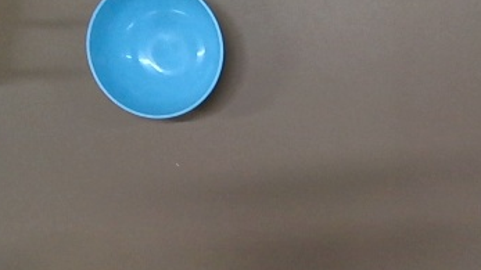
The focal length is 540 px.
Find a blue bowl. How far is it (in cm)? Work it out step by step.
Pixel: (155, 51)
Edges: (88, 48), (222, 48)
Size in the image = 222 - 88 = 134 px
Actual size ~ 13.1 cm
Depth = focal length * actual size / size in the image = 540 * 13.1 / 134 = 52.8 cm
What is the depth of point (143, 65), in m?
0.559
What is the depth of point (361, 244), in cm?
60.1
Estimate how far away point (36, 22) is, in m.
0.569
